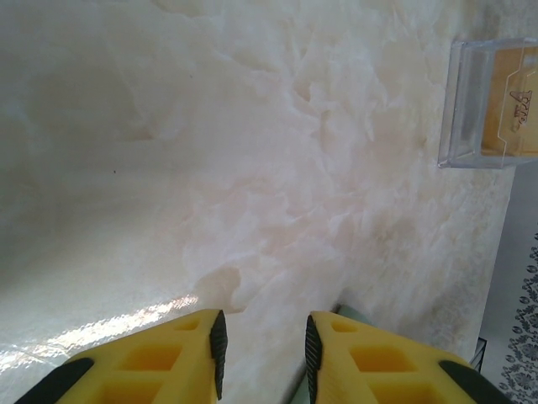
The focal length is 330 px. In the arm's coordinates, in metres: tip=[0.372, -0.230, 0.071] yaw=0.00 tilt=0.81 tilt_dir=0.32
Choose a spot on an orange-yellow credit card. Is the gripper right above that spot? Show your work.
Orange-yellow credit card: pixel (514, 101)
Where the gripper would land: (169, 268)
Offset right in the image ≈ 0.309 m
Offset up in the image ≈ 0.079 m
Image right, in the arm's axes = (cos(yaw), sin(yaw)) = (cos(0.00), sin(0.00)) = (1.000, 0.000)
Image up, in the arm's axes = (-sin(yaw), cos(yaw)) = (0.000, 1.000)
Move = offset right * image right + offset up * image up = 0.309 * (1.000, 0.000) + 0.079 * (0.000, 1.000) = (0.309, 0.079) m
Target = tip + move = (0.372, -0.230) + (0.309, 0.079) = (0.681, -0.151) m
Length of the move = sqrt(0.309^2 + 0.079^2) = 0.319 m
Lined up (within 0.02 m)? 0.319 >= 0.02, so no
